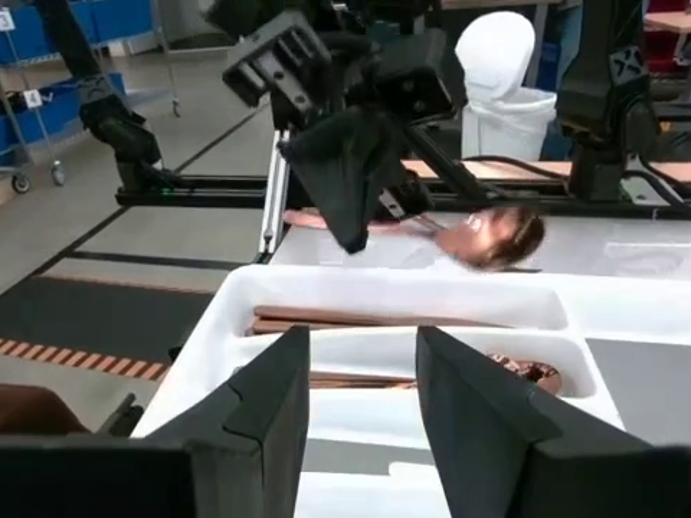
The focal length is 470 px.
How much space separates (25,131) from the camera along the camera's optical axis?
9.606ft

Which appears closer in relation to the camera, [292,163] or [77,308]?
[292,163]

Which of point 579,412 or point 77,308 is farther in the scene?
point 77,308

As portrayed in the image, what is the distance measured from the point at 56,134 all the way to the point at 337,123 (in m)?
3.540

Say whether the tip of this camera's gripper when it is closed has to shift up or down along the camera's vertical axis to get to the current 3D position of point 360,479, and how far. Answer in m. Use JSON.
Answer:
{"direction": "down", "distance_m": 0.095}

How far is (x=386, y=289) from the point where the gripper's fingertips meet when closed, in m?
0.272

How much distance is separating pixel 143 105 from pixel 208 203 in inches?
159.39

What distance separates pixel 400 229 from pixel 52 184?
3342mm

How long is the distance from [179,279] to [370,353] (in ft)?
5.953

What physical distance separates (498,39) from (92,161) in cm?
302.6

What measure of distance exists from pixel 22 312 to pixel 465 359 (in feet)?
7.345

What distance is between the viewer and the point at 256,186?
640 millimetres

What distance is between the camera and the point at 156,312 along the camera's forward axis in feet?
5.901

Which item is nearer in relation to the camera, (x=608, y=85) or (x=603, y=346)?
(x=603, y=346)

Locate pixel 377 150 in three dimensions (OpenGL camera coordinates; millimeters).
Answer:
(21, 71, -306)

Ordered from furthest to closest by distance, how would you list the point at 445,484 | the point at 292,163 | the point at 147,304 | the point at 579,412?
the point at 147,304 → the point at 292,163 → the point at 445,484 → the point at 579,412

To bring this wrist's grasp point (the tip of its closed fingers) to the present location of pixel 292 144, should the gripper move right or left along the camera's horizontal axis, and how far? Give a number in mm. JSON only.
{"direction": "left", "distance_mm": 38}

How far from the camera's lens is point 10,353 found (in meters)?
1.640

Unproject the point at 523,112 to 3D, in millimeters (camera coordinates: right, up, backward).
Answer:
(705, 581, -1889)

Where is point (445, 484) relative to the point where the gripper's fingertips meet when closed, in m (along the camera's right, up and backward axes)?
(0.014, -0.023, 0.022)

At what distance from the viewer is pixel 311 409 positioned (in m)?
0.299

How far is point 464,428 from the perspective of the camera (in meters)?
0.079

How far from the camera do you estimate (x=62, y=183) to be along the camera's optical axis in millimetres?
3112

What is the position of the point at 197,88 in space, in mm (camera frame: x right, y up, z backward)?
(-1524, 1759, -4716)

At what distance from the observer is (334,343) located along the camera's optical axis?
0.343 metres

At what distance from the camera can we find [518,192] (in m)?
0.576

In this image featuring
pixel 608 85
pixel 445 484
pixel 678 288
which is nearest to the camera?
pixel 445 484
